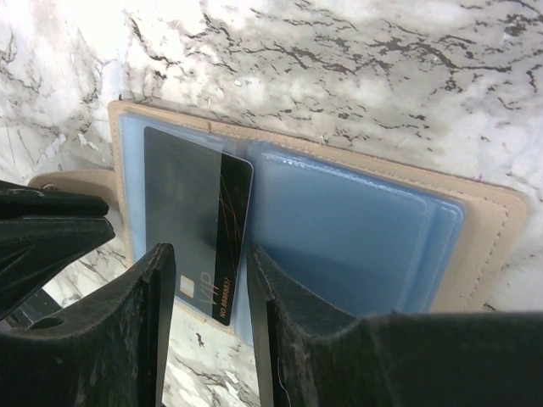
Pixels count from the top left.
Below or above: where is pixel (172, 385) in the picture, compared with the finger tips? below
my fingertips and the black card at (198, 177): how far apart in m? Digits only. 0.031
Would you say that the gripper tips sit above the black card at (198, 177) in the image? no
